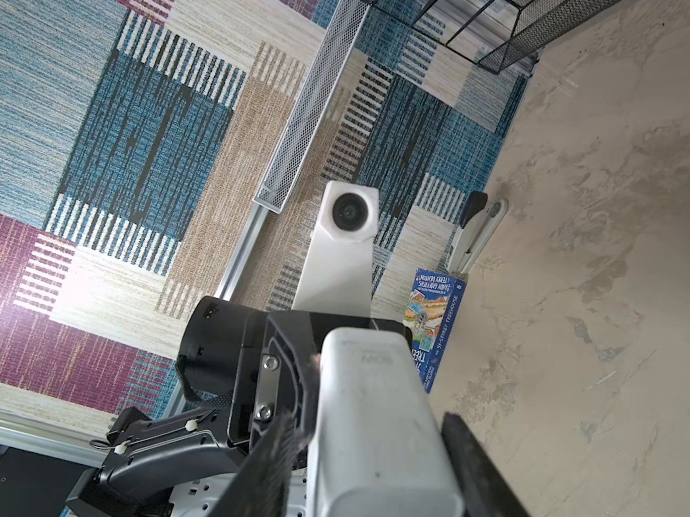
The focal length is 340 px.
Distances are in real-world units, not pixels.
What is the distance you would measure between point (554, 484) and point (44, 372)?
0.833 m

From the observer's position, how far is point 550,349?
386 millimetres

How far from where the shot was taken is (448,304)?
59.5 cm

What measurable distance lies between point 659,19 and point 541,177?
220 millimetres

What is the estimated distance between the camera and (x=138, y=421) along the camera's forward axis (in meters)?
0.391

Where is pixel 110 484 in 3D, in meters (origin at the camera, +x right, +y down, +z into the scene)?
(-0.234, 0.212, 0.370)

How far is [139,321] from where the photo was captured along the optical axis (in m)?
0.684

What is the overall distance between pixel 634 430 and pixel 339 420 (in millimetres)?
330

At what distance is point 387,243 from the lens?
728 mm

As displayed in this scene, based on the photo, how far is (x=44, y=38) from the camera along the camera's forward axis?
0.587 meters

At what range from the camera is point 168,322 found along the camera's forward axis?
692mm

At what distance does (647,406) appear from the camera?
0.911ft

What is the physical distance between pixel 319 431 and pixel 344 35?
2.222 feet

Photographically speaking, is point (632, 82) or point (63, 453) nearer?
point (632, 82)

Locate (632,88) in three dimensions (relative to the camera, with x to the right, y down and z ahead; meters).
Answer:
(0.362, -0.200, 0.393)

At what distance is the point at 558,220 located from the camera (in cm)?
44.0

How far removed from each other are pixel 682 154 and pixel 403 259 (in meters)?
0.485

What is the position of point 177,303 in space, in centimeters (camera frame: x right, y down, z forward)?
(-32.2, 7.9, 68.8)

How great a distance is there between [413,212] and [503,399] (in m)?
0.397

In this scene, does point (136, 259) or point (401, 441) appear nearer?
point (401, 441)

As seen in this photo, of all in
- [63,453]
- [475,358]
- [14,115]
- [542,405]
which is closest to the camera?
[542,405]

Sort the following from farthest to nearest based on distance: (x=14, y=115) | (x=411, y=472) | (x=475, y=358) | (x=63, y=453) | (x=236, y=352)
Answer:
(x=63, y=453)
(x=14, y=115)
(x=475, y=358)
(x=236, y=352)
(x=411, y=472)

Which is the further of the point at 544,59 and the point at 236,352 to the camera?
the point at 544,59
